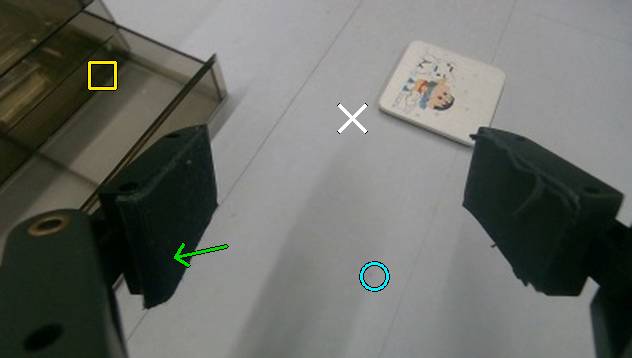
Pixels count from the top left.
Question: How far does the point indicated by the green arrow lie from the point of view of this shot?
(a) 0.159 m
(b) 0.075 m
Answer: (b) 0.075 m

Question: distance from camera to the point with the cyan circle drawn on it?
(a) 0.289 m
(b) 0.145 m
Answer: (b) 0.145 m

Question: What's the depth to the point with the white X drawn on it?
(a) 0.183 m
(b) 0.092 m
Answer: (a) 0.183 m

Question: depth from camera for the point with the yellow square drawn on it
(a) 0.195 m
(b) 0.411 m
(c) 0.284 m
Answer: (a) 0.195 m

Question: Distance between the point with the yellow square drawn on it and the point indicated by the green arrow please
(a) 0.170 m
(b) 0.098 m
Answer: (a) 0.170 m

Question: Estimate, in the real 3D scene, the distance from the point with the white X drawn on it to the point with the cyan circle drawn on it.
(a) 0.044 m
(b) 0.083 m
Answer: (b) 0.083 m

